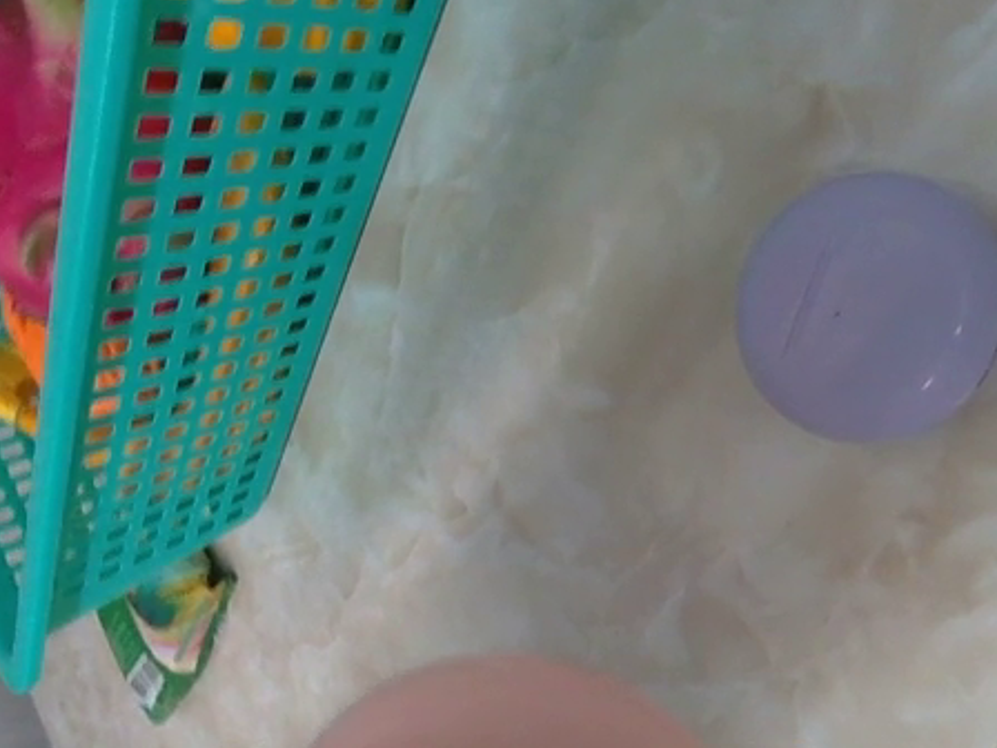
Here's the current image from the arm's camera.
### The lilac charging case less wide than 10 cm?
yes

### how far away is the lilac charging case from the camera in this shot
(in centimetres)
15.2 cm

